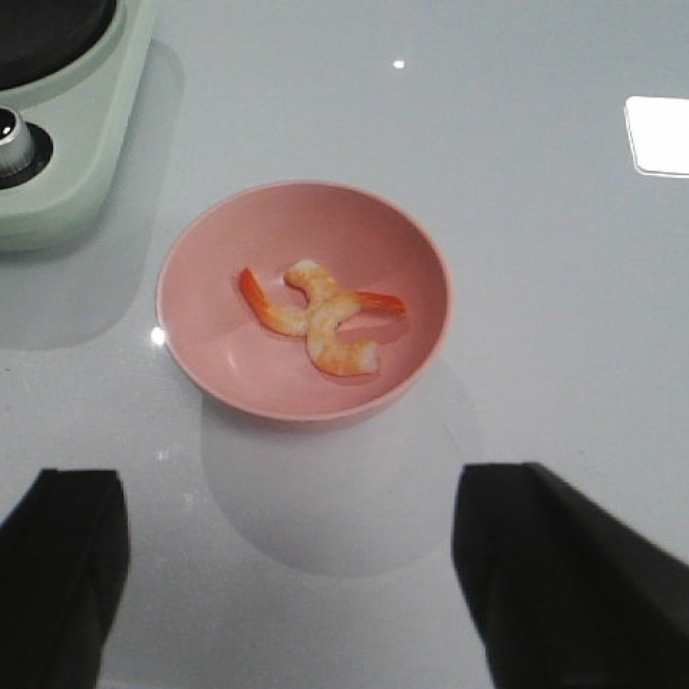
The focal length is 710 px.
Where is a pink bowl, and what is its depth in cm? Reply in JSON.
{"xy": [272, 226], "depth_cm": 36.6}
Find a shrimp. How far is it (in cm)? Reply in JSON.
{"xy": [335, 358], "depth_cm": 35.0}
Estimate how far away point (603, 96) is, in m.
0.473
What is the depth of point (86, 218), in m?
0.382
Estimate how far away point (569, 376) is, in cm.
35.9
